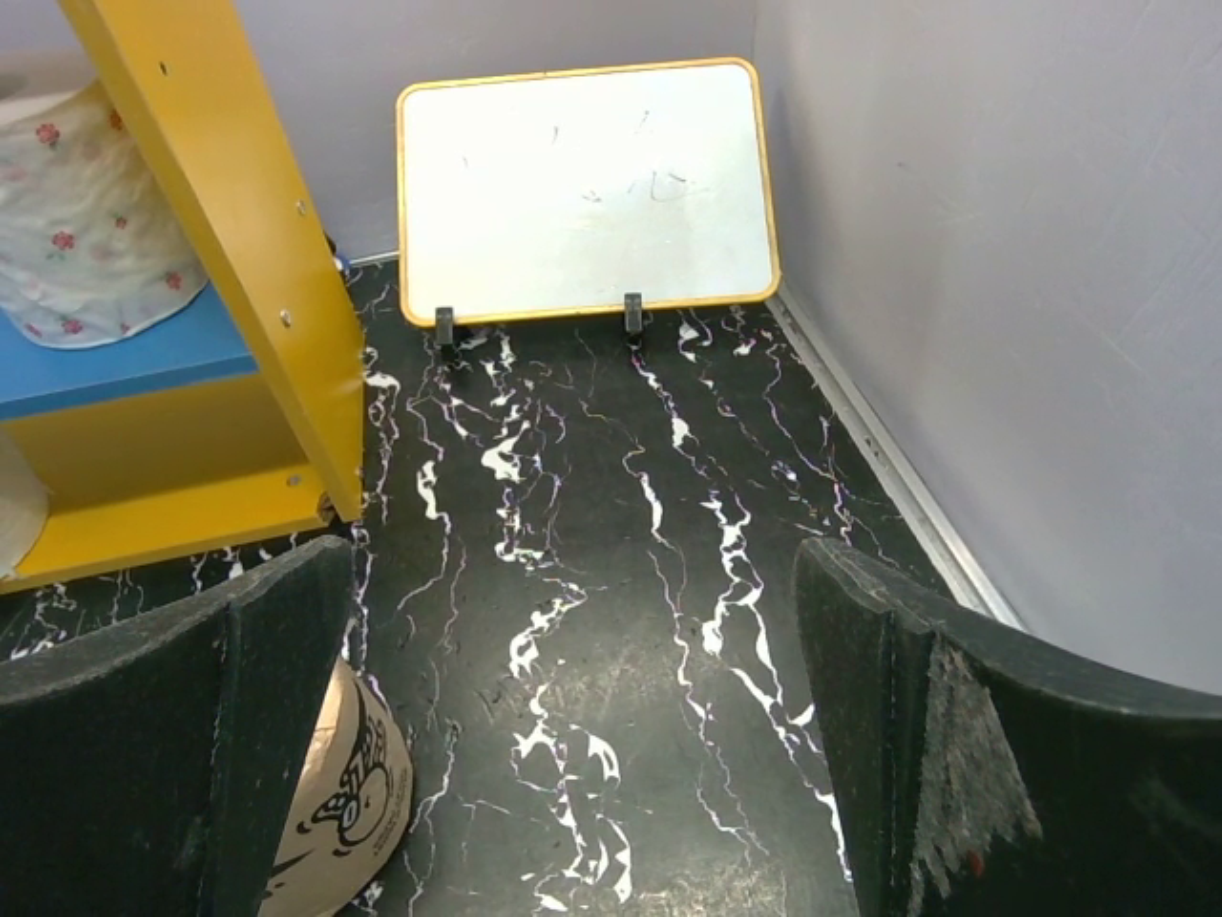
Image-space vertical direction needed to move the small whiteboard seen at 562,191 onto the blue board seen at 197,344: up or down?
down
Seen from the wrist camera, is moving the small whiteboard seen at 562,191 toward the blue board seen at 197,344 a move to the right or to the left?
left
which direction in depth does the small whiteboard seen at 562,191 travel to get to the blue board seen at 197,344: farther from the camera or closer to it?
closer
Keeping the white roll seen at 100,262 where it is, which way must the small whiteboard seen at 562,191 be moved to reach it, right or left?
left
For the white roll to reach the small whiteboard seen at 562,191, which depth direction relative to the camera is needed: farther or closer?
farther
